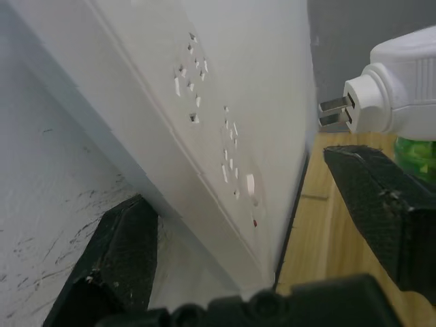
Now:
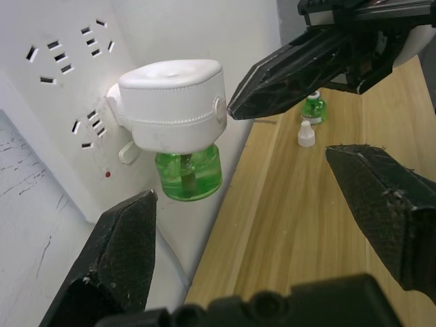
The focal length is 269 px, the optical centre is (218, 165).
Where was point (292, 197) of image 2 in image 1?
hidden
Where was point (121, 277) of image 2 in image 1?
on the gripper
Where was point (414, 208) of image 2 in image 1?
on the gripper
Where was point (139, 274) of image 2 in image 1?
on the gripper
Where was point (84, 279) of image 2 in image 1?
on the gripper
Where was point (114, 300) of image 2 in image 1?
on the gripper
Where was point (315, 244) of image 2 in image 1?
out of view
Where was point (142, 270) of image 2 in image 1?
on the gripper
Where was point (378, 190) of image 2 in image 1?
on the gripper
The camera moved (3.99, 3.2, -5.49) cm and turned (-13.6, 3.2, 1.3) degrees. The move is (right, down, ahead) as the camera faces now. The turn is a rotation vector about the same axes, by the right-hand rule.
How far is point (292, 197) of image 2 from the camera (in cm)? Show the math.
Match in image 1: hidden, so can't triangulate
Estimated depth ≈ 32.5 cm
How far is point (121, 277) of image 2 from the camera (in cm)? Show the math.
Match in image 1: it moves with the camera, so can't triangulate
Estimated depth ≈ 7.2 cm
